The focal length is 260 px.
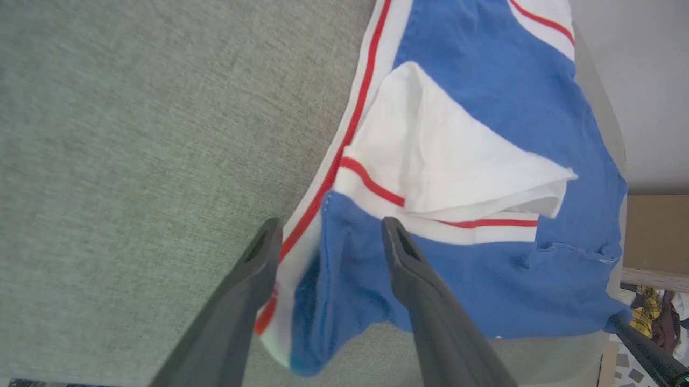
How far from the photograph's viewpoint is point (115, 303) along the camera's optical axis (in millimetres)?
90

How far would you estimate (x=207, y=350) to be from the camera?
0.057 meters

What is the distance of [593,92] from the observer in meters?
0.347

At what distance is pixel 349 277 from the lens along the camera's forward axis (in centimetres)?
12.9

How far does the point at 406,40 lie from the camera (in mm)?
131

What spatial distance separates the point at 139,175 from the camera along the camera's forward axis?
8.9 cm

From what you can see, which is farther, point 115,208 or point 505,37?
point 505,37

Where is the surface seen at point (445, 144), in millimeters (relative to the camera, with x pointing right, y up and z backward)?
(51, 31, -134)

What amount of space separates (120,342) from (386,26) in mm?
173

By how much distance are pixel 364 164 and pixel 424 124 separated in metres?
0.037

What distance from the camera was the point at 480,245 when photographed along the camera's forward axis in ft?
0.546

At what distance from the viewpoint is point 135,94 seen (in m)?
0.085

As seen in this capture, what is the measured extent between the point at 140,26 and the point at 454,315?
0.425 ft

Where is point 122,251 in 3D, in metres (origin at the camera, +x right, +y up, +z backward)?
(-0.077, -0.016, -0.089)

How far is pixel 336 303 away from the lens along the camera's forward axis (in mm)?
126

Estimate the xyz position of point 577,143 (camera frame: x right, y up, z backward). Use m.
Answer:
(0.219, 0.057, -0.240)

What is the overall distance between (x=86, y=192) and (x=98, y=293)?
35 millimetres

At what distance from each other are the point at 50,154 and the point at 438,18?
0.575 feet

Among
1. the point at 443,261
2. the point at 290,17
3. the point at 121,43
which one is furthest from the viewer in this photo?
the point at 443,261

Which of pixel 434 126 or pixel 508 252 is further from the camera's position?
pixel 508 252

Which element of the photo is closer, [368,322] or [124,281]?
[124,281]

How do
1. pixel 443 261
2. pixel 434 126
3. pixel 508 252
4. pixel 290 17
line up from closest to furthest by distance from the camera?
pixel 290 17, pixel 434 126, pixel 443 261, pixel 508 252

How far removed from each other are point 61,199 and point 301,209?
3.17 inches
